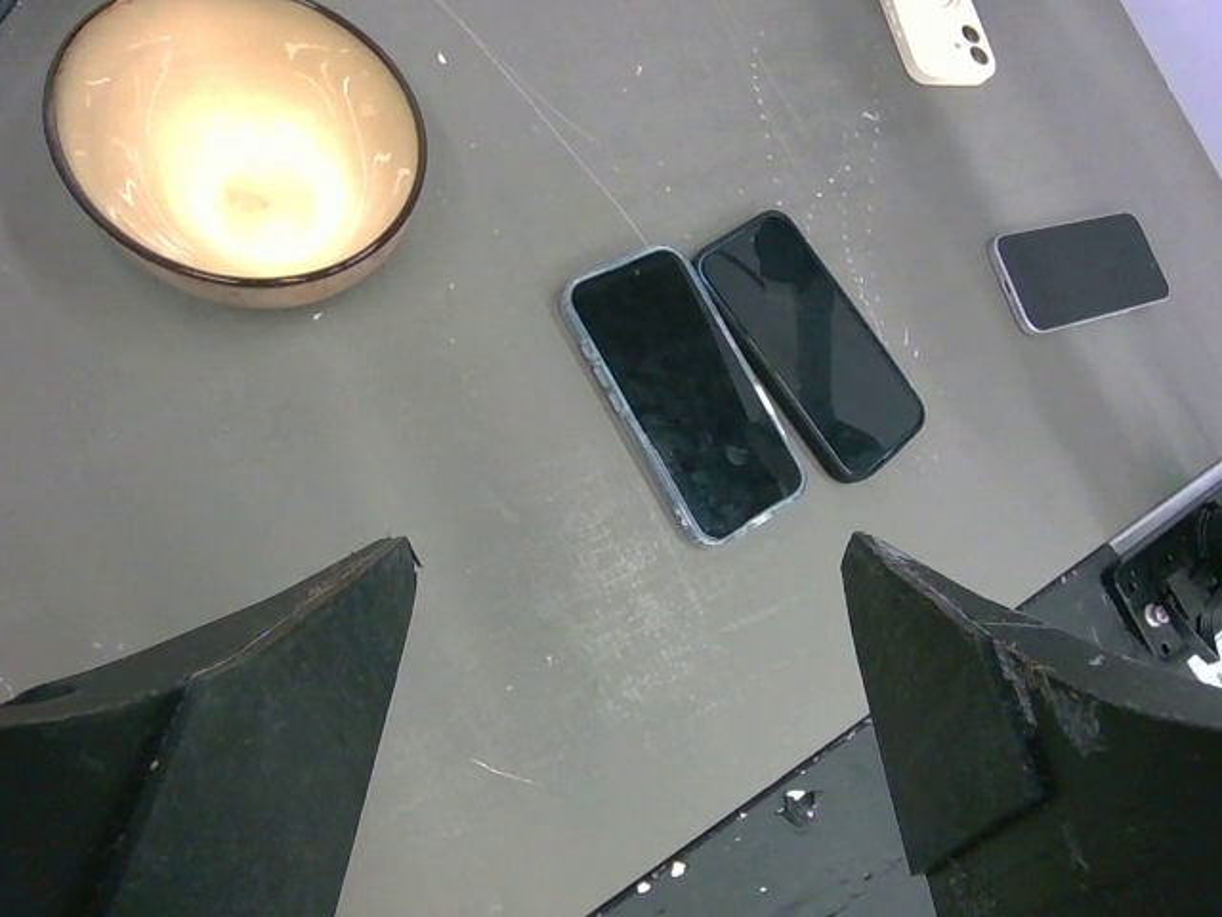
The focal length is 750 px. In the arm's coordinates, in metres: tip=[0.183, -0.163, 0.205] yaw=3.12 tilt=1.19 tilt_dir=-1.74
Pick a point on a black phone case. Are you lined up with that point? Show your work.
Black phone case: at (774, 383)
Spot straight below the gripper: (479, 625)
Error right in the picture ≈ 0.147 m
Error up in the picture ≈ 0.128 m
Picture right, in the arm's axes = (cos(yaw), sin(yaw)) = (cos(3.12), sin(3.12)) = (-1.000, 0.022)
Picture up, in the arm's axes = (-sin(yaw), cos(yaw)) = (-0.022, -1.000)
Move = error right · picture right + error up · picture up = 0.147 · (-1.000, 0.022) + 0.128 · (-0.022, -1.000) = (-0.150, -0.125) m
Target = tip + move = (0.183, -0.163) + (-0.150, -0.125) = (0.033, -0.288) m
Length of the move = √((-0.150)² + (-0.125)²) = 0.195 m
Lined up (within 0.02 m)? 0.195 ≥ 0.02, so no
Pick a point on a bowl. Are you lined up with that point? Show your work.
Bowl: at (239, 138)
Spot straight below the gripper: (479, 625)
Error right in the picture ≈ -0.118 m
Error up in the picture ≈ 0.200 m
Picture right, in the arm's axes = (cos(yaw), sin(yaw)) = (cos(3.12), sin(3.12)) = (-1.000, 0.022)
Picture up, in the arm's axes = (-sin(yaw), cos(yaw)) = (-0.022, -1.000)
Move = error right · picture right + error up · picture up = -0.118 · (-1.000, 0.022) + 0.200 · (-0.022, -1.000) = (0.114, -0.203) m
Target = tip + move = (0.183, -0.163) + (0.114, -0.203) = (0.297, -0.366) m
Length of the move = √(0.114² + (-0.203)²) = 0.233 m
Lined up (within 0.02 m)? 0.233 ≥ 0.02, so no
